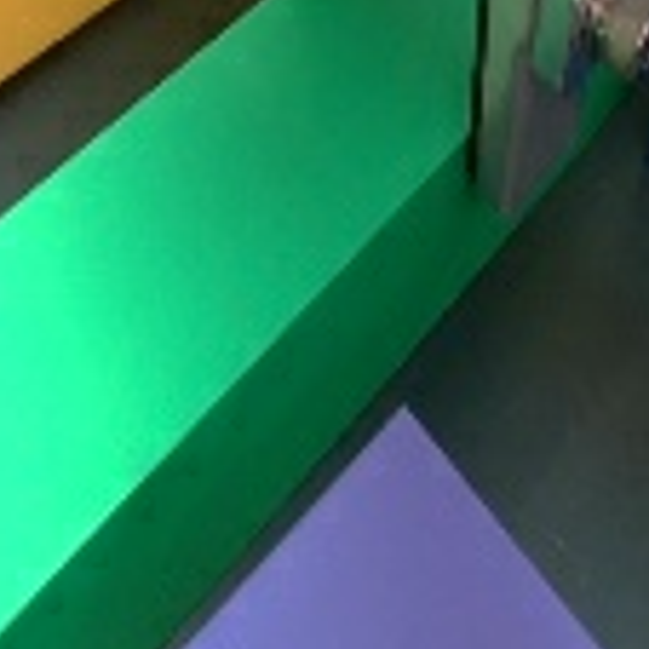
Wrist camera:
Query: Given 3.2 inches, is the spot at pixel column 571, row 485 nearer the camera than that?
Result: no
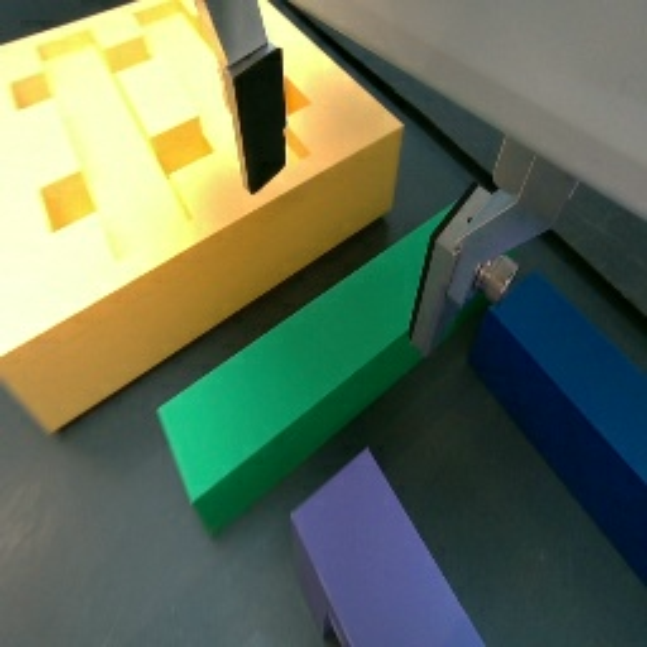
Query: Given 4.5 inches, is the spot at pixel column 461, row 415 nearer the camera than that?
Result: no
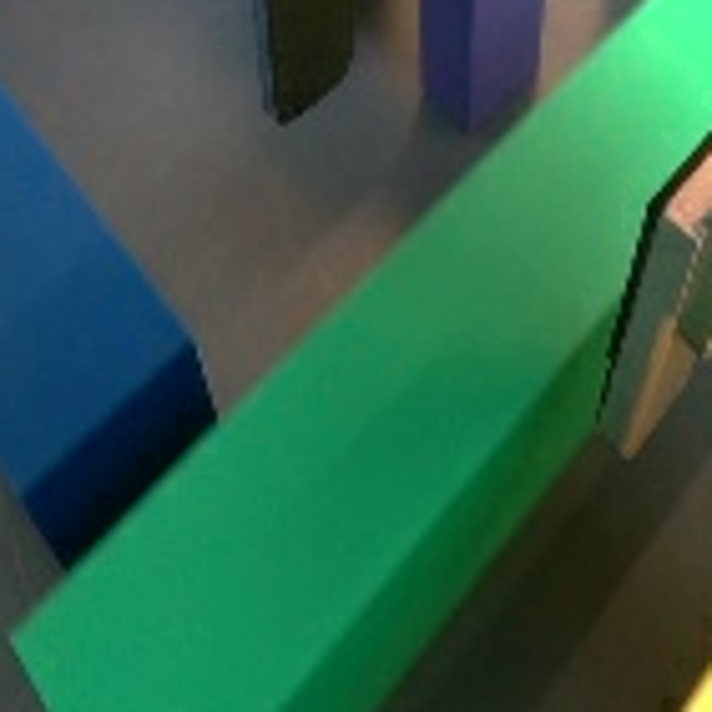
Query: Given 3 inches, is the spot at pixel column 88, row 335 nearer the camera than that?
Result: no
